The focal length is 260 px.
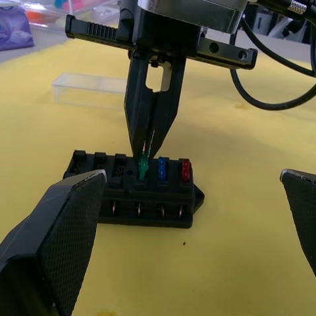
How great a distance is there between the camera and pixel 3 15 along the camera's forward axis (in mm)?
444

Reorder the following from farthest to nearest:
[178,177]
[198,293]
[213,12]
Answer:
[178,177], [198,293], [213,12]

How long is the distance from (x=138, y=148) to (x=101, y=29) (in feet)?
0.26

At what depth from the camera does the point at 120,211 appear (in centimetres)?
18.4

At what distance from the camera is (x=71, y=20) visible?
165 mm

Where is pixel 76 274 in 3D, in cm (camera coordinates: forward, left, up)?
(7.4, 2.3, -3.3)

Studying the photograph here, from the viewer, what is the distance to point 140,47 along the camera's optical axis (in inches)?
6.14

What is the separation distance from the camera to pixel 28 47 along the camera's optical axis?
48.9 cm

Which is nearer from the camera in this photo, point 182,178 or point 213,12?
point 213,12

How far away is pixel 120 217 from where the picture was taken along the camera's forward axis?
18.3 cm

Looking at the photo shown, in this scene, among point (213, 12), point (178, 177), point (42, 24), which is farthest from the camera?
point (42, 24)

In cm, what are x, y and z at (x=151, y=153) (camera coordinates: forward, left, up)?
(18.1, 0.5, 0.3)

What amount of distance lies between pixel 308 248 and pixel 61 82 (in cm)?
29.1

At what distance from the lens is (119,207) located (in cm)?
18.3

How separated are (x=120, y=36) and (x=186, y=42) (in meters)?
0.04

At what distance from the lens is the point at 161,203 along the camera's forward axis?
18.0cm

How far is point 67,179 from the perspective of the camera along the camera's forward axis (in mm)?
85

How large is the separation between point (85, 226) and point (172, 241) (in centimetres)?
10.9

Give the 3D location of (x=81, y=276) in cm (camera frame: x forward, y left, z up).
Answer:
(7.7, 2.3, -3.5)

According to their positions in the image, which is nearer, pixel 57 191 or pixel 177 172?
pixel 57 191

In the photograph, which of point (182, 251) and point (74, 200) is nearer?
point (74, 200)

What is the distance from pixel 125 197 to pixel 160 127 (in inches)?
2.11

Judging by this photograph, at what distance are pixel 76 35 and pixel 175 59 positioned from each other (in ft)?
0.21
